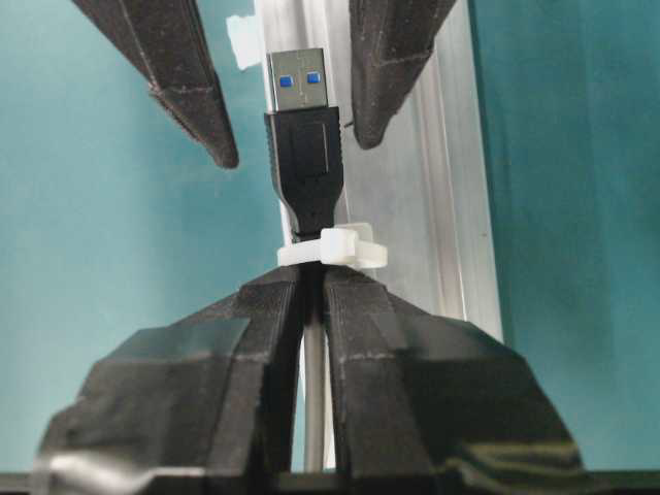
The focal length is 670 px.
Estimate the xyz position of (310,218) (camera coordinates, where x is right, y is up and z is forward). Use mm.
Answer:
(-4, 10, 156)

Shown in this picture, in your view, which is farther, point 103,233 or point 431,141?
point 103,233

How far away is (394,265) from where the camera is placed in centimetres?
19.5

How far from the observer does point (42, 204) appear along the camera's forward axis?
215mm

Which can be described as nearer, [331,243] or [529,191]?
[331,243]

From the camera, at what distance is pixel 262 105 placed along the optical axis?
21.5 cm

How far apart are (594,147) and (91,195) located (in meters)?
0.163

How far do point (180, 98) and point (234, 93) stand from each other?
0.105m

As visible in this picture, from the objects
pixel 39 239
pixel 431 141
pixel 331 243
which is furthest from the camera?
pixel 39 239

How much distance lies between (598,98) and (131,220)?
0.156m

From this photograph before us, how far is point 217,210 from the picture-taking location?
0.710 feet

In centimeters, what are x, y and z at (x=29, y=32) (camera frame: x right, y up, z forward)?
(-9.4, 7.2, 21.1)

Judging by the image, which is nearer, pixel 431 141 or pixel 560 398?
pixel 431 141

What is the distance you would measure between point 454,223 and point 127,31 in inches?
4.73

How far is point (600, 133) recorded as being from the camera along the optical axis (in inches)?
8.63

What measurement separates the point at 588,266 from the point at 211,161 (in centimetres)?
12.8

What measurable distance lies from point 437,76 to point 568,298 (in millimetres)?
87

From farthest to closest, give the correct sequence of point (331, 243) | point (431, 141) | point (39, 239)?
1. point (39, 239)
2. point (431, 141)
3. point (331, 243)

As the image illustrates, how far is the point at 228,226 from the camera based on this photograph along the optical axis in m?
0.217

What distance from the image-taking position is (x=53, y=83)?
21.2 cm

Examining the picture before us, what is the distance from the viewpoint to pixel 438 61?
0.622ft

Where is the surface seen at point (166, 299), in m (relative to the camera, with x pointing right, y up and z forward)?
(-0.052, -0.013, 0.218)

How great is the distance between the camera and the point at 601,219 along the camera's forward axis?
0.726 ft
